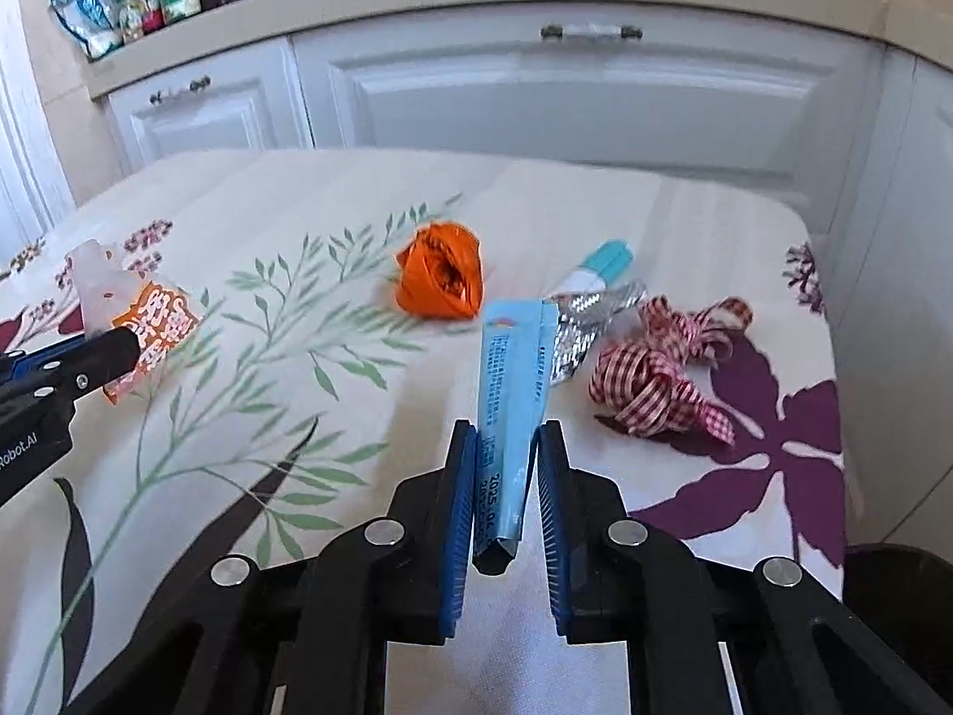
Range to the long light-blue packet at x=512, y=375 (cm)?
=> around 13.2 centimetres
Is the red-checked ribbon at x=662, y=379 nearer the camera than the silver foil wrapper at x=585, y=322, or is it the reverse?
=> the red-checked ribbon
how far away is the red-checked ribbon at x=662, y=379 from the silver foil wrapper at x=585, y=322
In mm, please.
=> around 55 millimetres
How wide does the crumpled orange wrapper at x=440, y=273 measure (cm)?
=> around 4.0 centimetres
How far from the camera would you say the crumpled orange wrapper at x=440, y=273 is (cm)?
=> around 22.9 centimetres
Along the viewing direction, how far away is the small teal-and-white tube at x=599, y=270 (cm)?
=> around 25.0 centimetres
